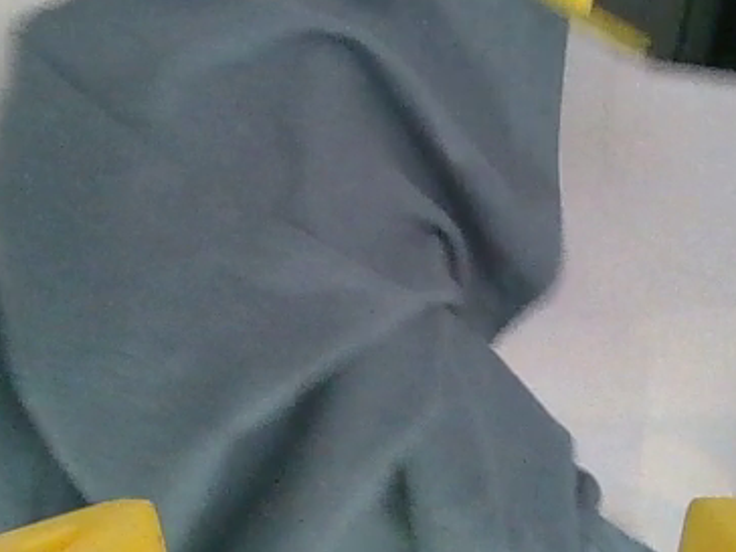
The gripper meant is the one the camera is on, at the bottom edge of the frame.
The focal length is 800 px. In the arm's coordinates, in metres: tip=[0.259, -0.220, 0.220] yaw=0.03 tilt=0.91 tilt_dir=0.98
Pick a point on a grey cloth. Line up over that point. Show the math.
Grey cloth: pixel (276, 203)
Spot straight below the gripper: (43, 486)
Gap right in the picture ≈ 0.030 m
Gap up in the picture ≈ 0.074 m
Picture right, in the arm's axes = (cos(yaw), sin(yaw)) = (cos(0.03), sin(0.03)) = (1.000, 0.030)
Picture up, in the arm's axes = (-sin(yaw), cos(yaw)) = (-0.030, 1.000)
Move = gap right × picture right + gap up × picture up = 0.030 × (1.000, 0.030) + 0.074 × (-0.030, 1.000) = (0.028, 0.075) m
Goal = tip + move = (0.259, -0.220) + (0.028, 0.075) = (0.287, -0.145) m
Distance to move = √(0.028² + 0.075²) = 0.080 m
Lined up already (within 0.02 m)? 0.080 ≥ 0.02, so no
